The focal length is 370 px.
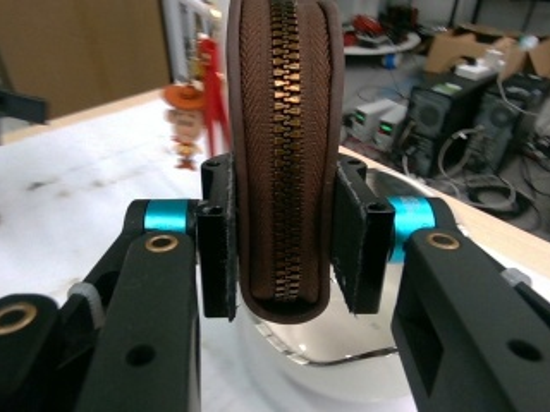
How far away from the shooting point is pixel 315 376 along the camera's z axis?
0.745 ft

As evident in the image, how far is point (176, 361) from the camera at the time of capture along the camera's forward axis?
4.8 cm

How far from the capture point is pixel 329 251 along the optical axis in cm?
11.0

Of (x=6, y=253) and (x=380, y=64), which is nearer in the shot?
(x=6, y=253)

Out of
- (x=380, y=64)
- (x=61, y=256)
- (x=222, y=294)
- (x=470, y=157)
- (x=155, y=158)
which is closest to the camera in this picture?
(x=222, y=294)

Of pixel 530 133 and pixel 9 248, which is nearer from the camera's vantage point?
pixel 9 248

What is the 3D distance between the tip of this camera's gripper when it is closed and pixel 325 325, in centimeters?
17.8

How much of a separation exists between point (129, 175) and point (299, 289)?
0.371 meters

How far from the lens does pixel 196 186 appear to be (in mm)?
414

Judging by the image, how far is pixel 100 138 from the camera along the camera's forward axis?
1.664ft

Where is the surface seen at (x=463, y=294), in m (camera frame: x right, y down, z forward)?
(0.030, 0.014, 0.061)

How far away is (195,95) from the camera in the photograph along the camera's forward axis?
272mm

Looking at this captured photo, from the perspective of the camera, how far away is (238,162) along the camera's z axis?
3.98 inches

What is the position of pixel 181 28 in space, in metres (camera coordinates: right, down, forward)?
(-0.452, -0.858, 1.767)

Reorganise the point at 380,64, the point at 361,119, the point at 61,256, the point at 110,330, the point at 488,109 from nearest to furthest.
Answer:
the point at 110,330
the point at 61,256
the point at 488,109
the point at 361,119
the point at 380,64

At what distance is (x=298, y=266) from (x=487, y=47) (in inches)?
96.47

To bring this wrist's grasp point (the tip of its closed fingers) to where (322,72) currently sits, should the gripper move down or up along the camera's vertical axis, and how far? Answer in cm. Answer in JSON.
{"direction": "up", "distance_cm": 4.1}

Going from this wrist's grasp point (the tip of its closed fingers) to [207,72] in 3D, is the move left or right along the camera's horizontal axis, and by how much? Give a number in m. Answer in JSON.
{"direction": "left", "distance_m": 0.048}

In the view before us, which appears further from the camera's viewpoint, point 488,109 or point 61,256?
point 488,109

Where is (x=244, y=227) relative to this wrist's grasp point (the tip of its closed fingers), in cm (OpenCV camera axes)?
(-1.0, 0.0, -0.7)

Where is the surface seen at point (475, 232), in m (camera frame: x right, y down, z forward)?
(0.190, 0.025, 0.368)

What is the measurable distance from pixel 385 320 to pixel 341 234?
19.4cm

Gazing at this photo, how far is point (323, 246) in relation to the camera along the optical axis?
0.357ft

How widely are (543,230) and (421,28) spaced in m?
2.108

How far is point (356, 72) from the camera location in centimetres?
256.8

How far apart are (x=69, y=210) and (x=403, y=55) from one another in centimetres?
298.8

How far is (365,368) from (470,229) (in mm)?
210
